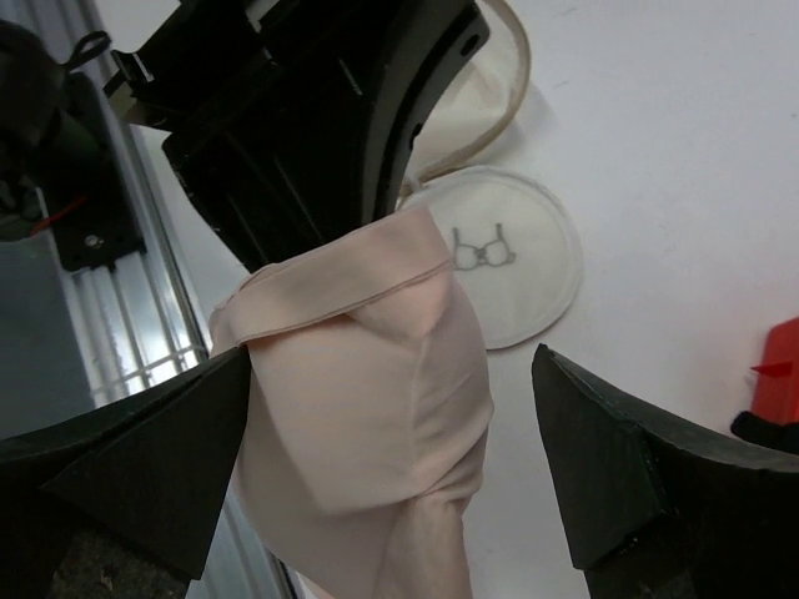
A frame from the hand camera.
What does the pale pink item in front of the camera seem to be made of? It seems to be made of soft, smooth fabric.
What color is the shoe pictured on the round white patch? It's a bra, not a shoe, and it's grey.
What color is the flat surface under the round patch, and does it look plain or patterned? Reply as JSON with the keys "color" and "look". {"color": "white", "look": "plain"}
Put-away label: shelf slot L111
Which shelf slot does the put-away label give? The label gives shelf slot L111.
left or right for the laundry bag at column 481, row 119 Right, no doubt.
